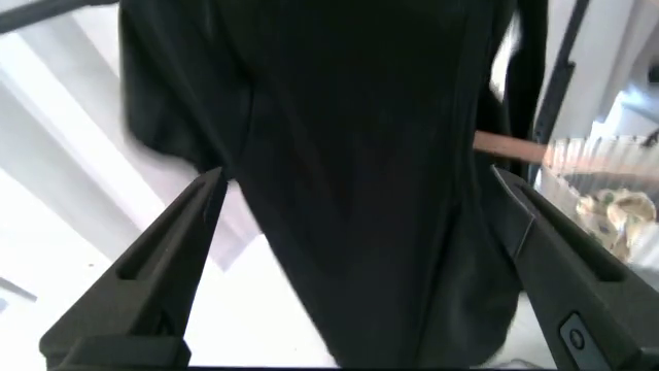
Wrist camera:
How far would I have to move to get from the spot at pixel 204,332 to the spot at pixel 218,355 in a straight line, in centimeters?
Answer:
It comes to 11.1 centimeters.
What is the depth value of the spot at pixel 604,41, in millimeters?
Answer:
Its depth is about 1461 millimeters.
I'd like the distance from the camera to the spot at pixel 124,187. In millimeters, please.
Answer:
I'd say 1308 millimeters.
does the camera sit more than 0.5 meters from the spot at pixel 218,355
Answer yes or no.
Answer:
Yes
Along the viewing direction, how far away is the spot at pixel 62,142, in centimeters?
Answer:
Roughly 110.5 centimeters.
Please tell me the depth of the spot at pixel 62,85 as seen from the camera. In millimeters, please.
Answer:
The camera is 996 millimeters from the spot at pixel 62,85.
